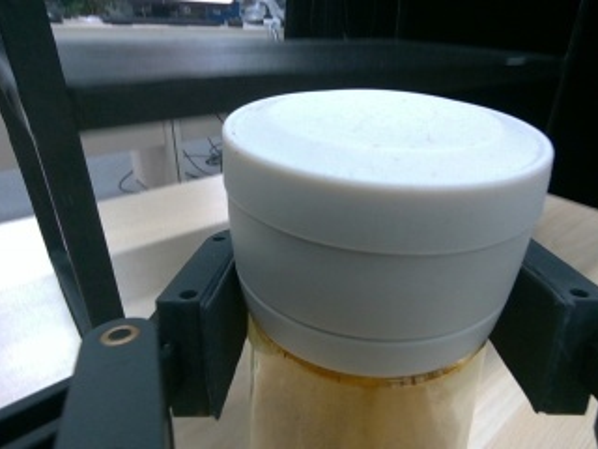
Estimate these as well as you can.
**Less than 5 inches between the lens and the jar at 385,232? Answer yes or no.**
Yes.

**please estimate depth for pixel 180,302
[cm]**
Roughly 7.2 centimeters.

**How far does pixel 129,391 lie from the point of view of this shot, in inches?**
Roughly 2.3 inches.

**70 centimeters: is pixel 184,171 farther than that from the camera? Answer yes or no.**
Yes.

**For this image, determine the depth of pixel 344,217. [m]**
Roughly 0.056 meters.

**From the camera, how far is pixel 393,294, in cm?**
Roughly 6.1 centimeters.

